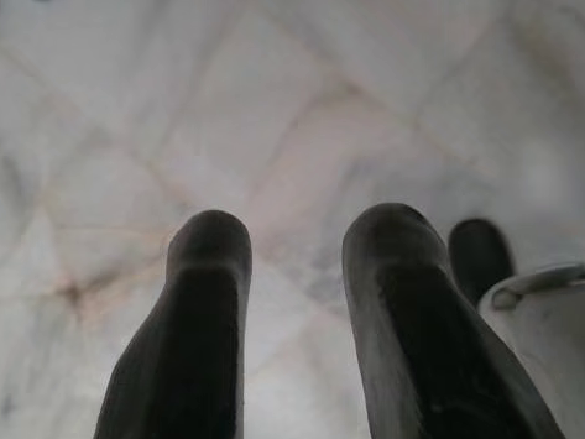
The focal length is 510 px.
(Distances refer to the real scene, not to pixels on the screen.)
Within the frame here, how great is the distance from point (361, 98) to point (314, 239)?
0.595 ft

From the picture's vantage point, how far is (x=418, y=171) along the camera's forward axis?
2.015ft

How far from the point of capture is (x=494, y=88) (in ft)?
1.963

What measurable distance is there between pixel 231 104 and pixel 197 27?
112 millimetres

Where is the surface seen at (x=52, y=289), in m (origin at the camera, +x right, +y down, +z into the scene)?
(-0.341, 0.101, 0.704)

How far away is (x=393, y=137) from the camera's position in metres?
0.617

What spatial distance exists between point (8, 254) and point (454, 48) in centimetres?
66.0

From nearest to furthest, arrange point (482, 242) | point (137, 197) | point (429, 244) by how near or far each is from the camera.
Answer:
1. point (429, 244)
2. point (482, 242)
3. point (137, 197)

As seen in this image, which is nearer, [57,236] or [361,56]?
[361,56]

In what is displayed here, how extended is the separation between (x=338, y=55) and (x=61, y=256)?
0.463 metres

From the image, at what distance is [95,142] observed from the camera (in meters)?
0.679

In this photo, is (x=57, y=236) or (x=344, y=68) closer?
(x=344, y=68)

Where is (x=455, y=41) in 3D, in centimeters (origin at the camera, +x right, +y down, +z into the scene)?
(19.0, -20.8, 60.3)

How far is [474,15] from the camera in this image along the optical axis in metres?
0.600

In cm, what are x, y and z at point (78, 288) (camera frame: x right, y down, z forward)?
(-30.0, 9.8, 69.7)

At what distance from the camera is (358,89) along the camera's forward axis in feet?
2.040

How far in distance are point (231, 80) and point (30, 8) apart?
0.319 m

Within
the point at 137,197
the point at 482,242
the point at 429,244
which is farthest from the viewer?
the point at 137,197

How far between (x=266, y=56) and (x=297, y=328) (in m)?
0.346

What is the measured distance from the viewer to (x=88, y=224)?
68.9cm

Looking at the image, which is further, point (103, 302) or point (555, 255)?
point (103, 302)

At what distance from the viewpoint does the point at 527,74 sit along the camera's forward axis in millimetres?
593

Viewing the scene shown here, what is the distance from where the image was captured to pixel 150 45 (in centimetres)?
66.2
